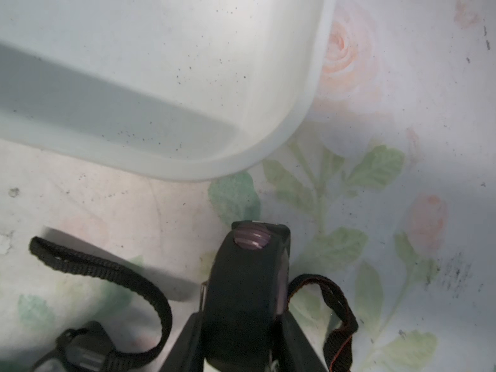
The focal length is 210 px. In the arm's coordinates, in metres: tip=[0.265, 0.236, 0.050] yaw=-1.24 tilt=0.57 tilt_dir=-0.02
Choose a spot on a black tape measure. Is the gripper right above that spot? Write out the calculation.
Black tape measure: at (246, 274)
Going straight down, the gripper lands at: (237, 320)
Error right in the image ≈ 0.000 m
Error up in the image ≈ 0.022 m
Image right, in the arm's axes = (cos(yaw), sin(yaw)) = (cos(-1.24), sin(-1.24)) = (0.325, -0.946)
Image up, in the arm's axes = (-sin(yaw), cos(yaw)) = (0.946, 0.325)
Move = error right * image right + error up * image up = 0.000 * (0.325, -0.946) + 0.022 * (0.946, 0.325) = (0.021, 0.007) m
Goal = tip + move = (0.265, 0.236) + (0.021, 0.007) = (0.286, 0.243) m
Length of the move = sqrt(0.021^2 + 0.007^2) = 0.022 m
Lined up (within 0.02 m)? 0.022 >= 0.02, so no
